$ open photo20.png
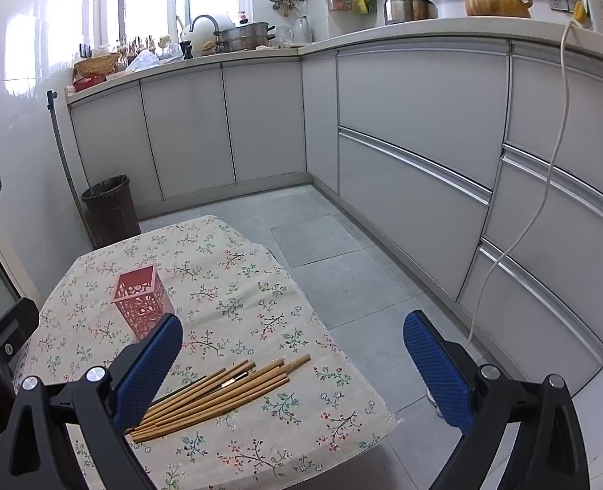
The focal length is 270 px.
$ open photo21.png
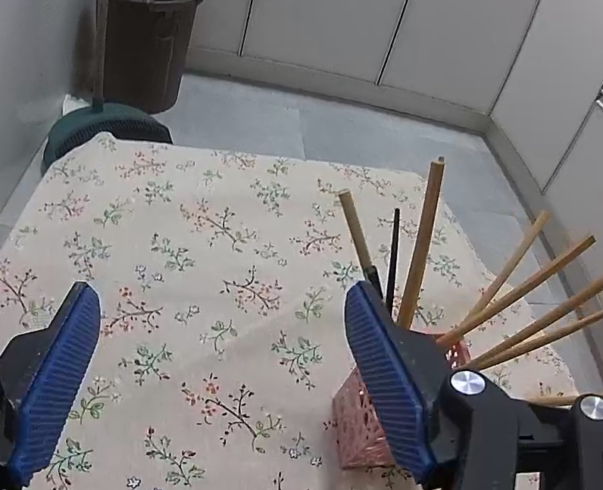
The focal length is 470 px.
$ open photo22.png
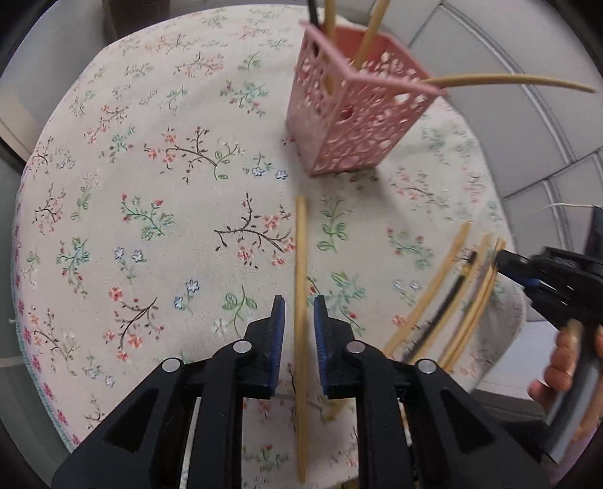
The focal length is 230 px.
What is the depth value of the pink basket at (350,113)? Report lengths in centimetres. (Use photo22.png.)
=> Looks like 11.2cm.
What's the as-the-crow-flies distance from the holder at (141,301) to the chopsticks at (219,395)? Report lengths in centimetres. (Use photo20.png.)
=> approx 17.8cm
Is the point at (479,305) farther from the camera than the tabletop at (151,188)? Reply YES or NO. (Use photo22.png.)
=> YES
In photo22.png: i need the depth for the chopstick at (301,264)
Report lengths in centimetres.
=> The chopstick at (301,264) sits about 16.2cm away.
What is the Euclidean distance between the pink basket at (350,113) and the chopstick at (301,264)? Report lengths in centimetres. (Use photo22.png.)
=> The distance is about 10.3cm.
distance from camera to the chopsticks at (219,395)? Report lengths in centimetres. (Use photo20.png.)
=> 31.8cm or so.
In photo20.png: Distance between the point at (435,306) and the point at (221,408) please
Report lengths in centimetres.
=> approx 70.2cm
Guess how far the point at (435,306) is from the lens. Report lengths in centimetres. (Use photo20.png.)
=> It's 77.1cm away.
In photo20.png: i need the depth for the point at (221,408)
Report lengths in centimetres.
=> It's about 30.2cm away.
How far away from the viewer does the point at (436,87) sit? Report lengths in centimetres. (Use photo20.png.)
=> Roughly 52.6cm from the viewpoint.
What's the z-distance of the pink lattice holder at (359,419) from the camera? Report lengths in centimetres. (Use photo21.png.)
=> Around 32.9cm.
